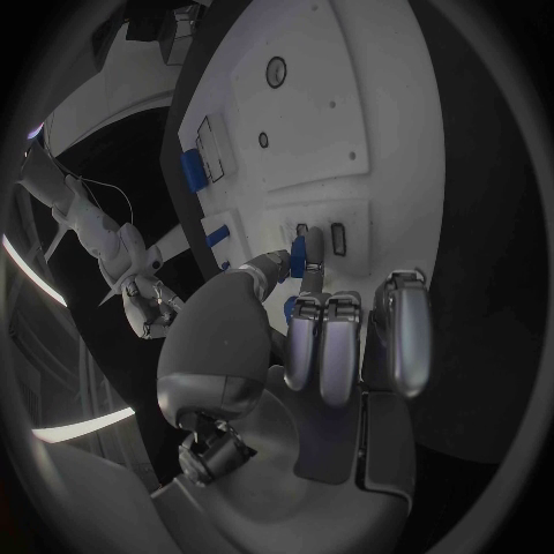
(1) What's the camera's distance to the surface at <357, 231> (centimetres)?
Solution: The depth is 10.5 cm.
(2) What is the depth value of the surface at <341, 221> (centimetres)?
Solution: Approximately 11.1 cm.
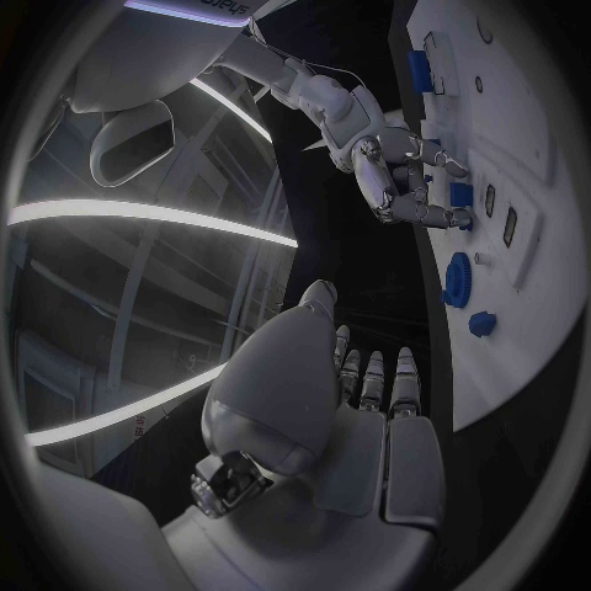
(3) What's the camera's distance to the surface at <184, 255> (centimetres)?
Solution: The depth is 184.1 cm.
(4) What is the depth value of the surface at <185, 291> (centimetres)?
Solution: Approximately 186.4 cm.
